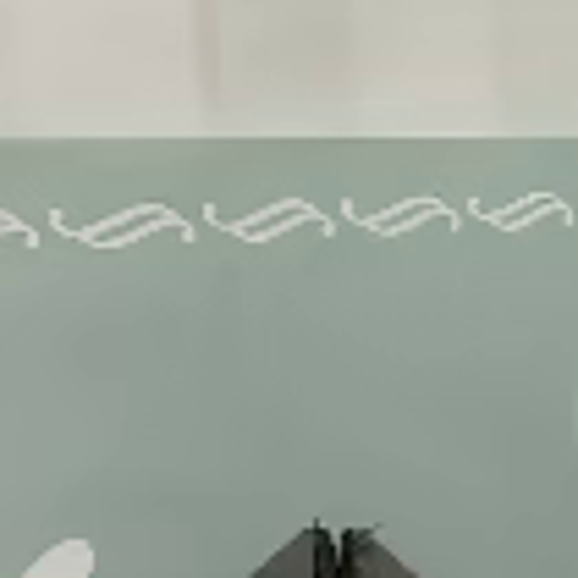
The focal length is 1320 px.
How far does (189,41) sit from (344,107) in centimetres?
4.0

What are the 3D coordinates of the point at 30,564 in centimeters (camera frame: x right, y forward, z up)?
(-5.3, 27.3, -5.7)

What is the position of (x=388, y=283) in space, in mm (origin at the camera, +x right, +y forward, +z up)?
(23, 313, 1)

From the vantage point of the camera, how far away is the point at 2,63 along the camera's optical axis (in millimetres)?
277

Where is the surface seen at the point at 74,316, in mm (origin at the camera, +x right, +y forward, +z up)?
(-45, 280, -6)

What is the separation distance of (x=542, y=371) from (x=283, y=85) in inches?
3.83

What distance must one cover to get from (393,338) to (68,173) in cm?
8.5

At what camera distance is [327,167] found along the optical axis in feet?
1.010

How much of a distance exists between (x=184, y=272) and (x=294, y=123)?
0.143 ft

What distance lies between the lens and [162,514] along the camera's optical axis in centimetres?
28.6

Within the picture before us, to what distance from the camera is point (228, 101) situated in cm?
29.8

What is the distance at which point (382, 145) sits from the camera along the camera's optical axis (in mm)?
314

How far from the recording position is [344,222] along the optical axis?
1.013 ft

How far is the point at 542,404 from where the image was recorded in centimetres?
33.1

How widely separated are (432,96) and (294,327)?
0.067 meters

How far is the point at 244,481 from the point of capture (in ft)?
0.967

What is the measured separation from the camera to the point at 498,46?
1.080 ft

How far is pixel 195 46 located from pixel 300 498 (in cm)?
10.3
